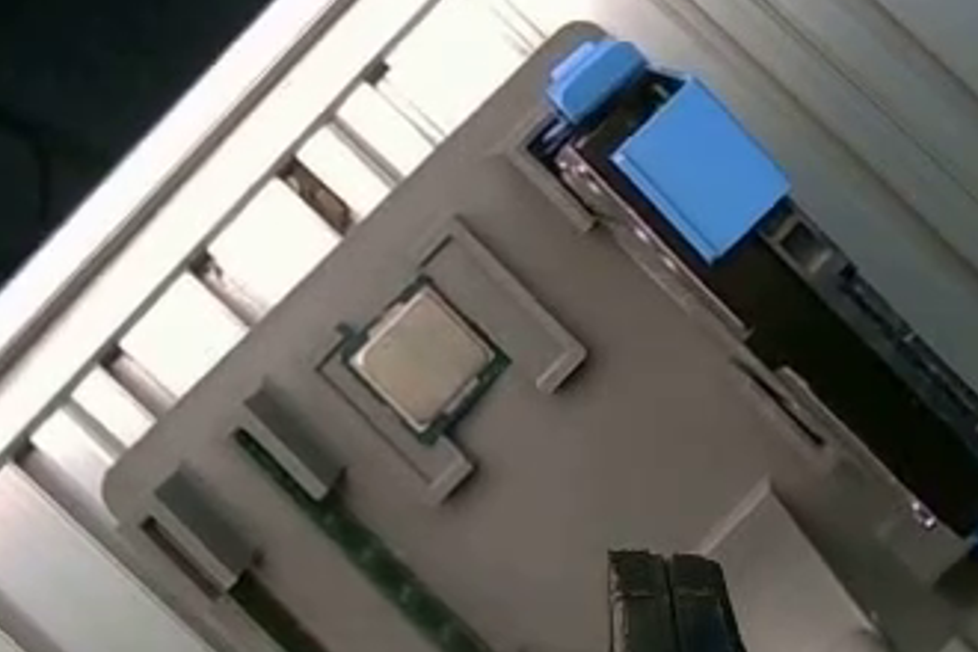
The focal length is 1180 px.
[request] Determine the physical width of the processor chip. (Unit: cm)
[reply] 3.4
